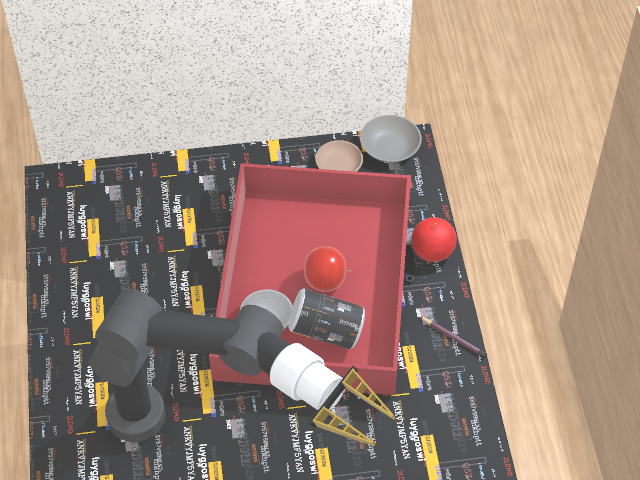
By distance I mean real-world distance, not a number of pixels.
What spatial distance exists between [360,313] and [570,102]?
1.61 metres

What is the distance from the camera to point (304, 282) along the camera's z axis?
7.928ft

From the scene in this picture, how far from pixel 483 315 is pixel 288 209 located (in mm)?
944

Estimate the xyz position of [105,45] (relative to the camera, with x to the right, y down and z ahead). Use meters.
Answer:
(-0.415, -0.376, 2.724)

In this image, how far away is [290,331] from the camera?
2.36 m

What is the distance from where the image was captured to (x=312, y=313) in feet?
7.45

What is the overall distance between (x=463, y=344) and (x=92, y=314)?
24.65 inches

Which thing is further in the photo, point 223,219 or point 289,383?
point 223,219

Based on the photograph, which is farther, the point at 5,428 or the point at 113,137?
the point at 5,428

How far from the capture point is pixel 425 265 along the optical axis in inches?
96.11

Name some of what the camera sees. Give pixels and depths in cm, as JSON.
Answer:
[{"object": "bowl", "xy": [390, 138], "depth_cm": 260.8}]

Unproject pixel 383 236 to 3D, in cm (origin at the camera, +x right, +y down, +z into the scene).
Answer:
(11.2, -0.6, 247.5)

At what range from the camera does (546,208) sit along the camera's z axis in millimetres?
3501

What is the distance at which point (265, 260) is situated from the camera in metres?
2.44

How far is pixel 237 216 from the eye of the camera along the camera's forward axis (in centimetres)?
243.7

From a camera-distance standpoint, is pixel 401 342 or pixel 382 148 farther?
pixel 382 148

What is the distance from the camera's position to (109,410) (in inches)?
87.85

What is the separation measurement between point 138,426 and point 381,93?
1.03m
